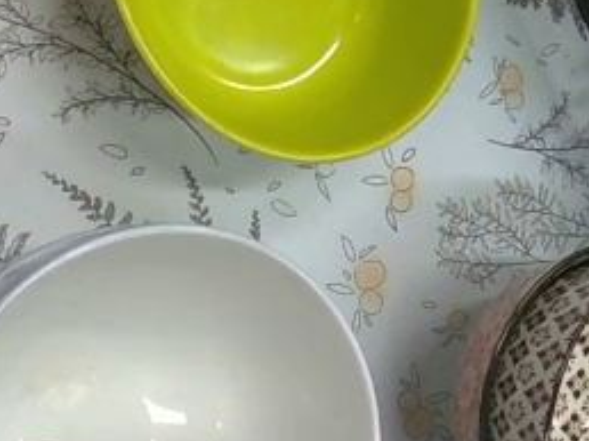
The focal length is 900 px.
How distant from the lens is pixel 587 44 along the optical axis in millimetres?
362

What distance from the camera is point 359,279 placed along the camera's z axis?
1.055ft

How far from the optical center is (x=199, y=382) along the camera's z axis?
0.835 ft

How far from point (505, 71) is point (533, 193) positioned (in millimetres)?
47

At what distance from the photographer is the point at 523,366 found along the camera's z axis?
10.56 inches

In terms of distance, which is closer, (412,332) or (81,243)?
(81,243)

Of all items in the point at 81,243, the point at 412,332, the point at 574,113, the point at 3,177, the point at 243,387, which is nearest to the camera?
the point at 81,243

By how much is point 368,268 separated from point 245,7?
9.7cm

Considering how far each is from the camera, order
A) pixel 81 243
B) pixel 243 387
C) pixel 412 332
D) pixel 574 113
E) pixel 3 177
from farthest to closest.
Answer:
pixel 574 113, pixel 412 332, pixel 3 177, pixel 243 387, pixel 81 243

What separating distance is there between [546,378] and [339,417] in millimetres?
66

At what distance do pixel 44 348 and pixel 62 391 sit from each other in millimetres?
14

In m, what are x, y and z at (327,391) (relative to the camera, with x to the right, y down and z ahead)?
(0.009, 0.046, 0.235)

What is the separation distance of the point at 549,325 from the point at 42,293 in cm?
15.2

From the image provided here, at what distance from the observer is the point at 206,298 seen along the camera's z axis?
232 mm

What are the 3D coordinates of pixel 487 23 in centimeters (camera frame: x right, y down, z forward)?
(7.2, -7.1, 34.3)

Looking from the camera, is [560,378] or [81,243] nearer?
[81,243]

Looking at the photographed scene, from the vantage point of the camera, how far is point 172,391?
0.836 feet

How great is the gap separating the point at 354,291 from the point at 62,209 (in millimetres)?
105

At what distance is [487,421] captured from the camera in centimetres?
27.8

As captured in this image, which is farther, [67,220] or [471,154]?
[471,154]

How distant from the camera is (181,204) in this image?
294 millimetres

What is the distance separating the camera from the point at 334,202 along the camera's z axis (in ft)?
1.040

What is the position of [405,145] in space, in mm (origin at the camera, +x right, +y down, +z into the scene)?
(40, -26, 329)
